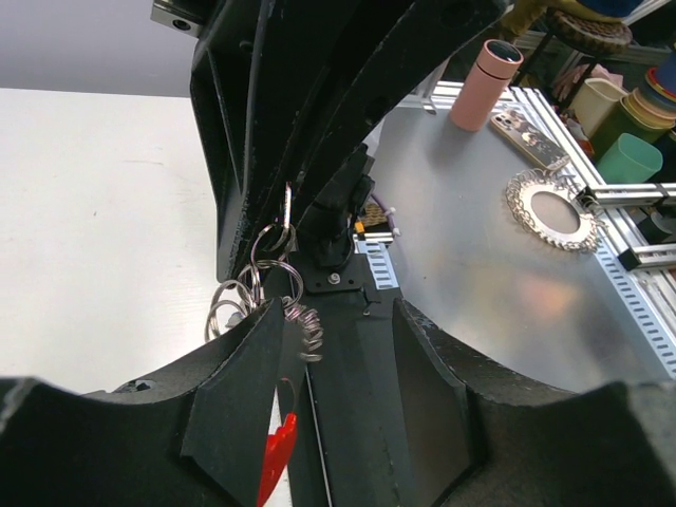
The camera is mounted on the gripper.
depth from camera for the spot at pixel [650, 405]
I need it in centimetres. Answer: 3.3
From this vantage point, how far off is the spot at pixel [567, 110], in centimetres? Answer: 232.9
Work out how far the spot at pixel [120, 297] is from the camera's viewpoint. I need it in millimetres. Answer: 427
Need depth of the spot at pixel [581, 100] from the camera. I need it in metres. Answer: 2.265
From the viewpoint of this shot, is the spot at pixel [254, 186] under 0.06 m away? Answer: no
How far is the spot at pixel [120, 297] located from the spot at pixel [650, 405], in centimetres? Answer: 46.9
